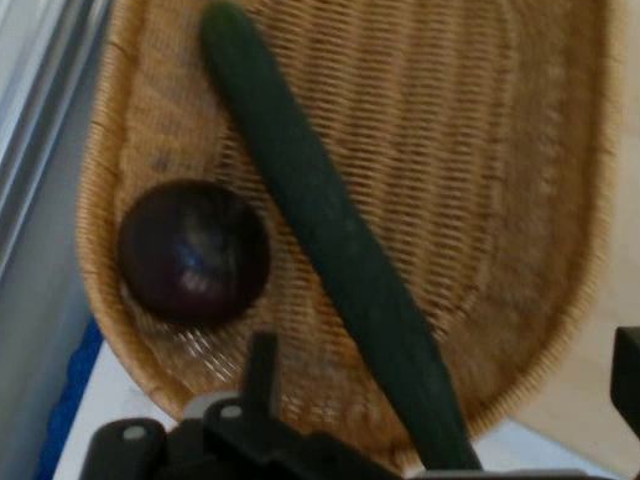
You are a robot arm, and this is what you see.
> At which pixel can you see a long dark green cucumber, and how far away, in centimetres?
[327, 238], 36.7 centimeters
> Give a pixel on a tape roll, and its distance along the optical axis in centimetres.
I can't answer that: there isn't a tape roll in the photo.
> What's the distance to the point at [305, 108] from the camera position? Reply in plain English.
It's about 44.5 centimeters away.
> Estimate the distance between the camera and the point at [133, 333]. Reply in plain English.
Depth: 38.3 centimeters.
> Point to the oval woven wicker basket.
[525, 113]
